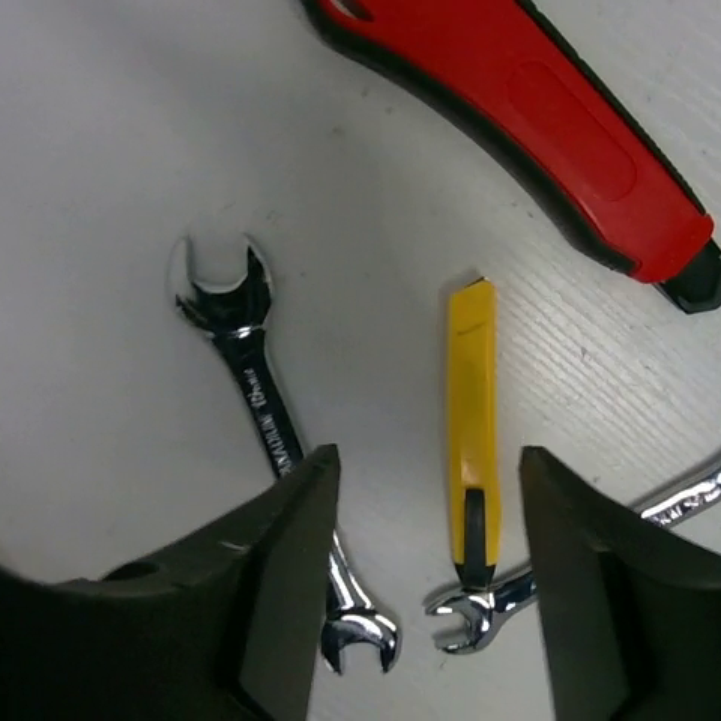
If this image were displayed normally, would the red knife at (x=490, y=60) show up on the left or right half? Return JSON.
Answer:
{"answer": "right"}
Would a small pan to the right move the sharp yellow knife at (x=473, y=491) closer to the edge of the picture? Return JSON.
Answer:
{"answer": "no"}
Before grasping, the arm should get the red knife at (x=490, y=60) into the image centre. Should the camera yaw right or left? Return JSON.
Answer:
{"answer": "right"}
